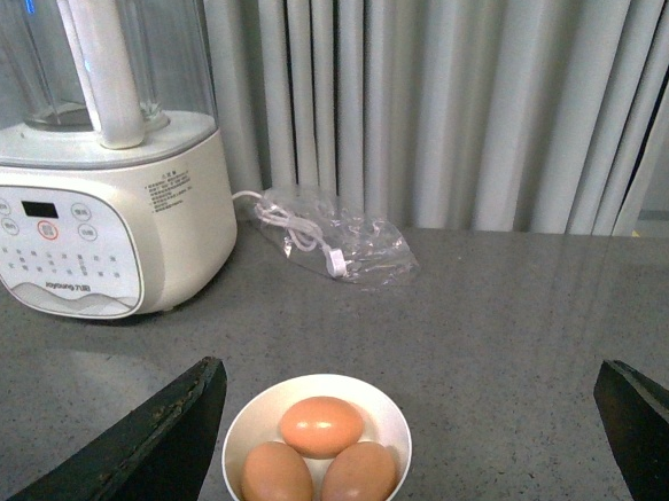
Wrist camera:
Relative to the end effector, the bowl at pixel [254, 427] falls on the left.
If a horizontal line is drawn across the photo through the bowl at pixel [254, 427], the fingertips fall above it.
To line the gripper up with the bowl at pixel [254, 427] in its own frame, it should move 8 cm to the left and 18 cm down.
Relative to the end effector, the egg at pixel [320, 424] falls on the left.
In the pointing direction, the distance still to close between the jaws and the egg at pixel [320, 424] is 14 cm.
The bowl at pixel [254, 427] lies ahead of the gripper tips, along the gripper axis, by 14 cm.
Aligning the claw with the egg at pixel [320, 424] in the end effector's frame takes 4 cm to the left and 17 cm down.
